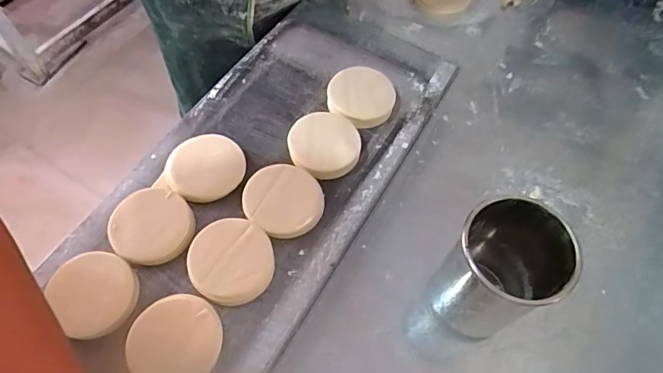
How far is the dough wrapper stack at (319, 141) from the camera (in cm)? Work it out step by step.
Endpoints: (287, 144), (361, 144)
Real span ≈ 8.9 cm
Span in the image = 361 − 287 = 74 px
Focal length ≈ 460 px
Depth = focal length × real span / span in the image = 460 × 8.9 / 74 = 55.3 cm
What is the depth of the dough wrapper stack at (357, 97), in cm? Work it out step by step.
Endpoints: (326, 97), (396, 97)
Real span ≈ 9.0 cm
Span in the image = 396 − 326 = 70 px
Depth = focal length × real span / span in the image = 460 × 9.0 / 70 = 59.1 cm
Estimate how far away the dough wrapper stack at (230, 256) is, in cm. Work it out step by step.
Endpoints: (186, 261), (275, 261)
Real span ≈ 9.2 cm
Span in the image = 275 − 186 = 89 px
Depth = focal length × real span / span in the image = 460 × 9.2 / 89 = 47.6 cm
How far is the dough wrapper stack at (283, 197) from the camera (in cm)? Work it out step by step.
Endpoints: (241, 201), (325, 201)
Real span ≈ 9.3 cm
Span in the image = 325 − 241 = 84 px
Depth = focal length × real span / span in the image = 460 × 9.3 / 84 = 50.9 cm
